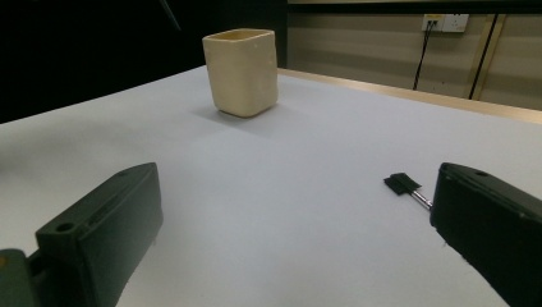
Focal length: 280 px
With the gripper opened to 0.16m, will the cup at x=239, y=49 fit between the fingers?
Yes
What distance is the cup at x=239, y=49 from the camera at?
The depth of the cup at x=239, y=49 is 35.2cm.
